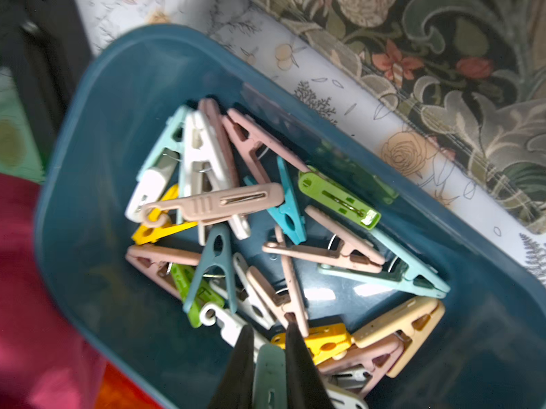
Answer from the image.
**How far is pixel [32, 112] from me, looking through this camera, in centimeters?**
14.2 centimeters.

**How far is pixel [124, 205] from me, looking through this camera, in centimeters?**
16.7 centimeters.

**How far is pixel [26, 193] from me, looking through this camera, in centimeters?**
13.7 centimeters.

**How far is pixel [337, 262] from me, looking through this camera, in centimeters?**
14.9 centimeters.

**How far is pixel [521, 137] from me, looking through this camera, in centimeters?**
11.9 centimeters.

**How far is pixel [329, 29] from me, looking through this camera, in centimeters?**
14.0 centimeters.

